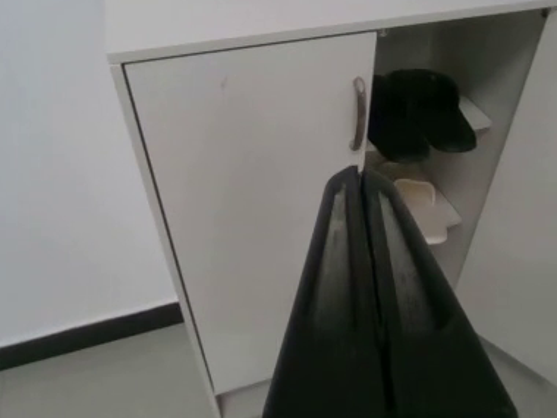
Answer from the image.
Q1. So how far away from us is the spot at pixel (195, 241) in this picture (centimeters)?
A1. In this image, the depth of the spot at pixel (195, 241) is roughly 64.7 cm.

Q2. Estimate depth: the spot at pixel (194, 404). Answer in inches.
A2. In camera coordinates, the spot at pixel (194, 404) has a depth of 43.5 in.

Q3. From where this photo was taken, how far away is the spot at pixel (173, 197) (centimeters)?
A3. The camera sees the spot at pixel (173, 197) at a depth of 58.7 cm.

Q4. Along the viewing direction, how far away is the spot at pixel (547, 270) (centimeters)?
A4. Looking through the camera, the spot at pixel (547, 270) is about 79.2 cm away.

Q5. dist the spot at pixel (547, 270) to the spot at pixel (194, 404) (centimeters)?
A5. Between the spot at pixel (547, 270) and the spot at pixel (194, 404), the distance is 80.2 cm.

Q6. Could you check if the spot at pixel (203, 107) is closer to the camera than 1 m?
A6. Yep

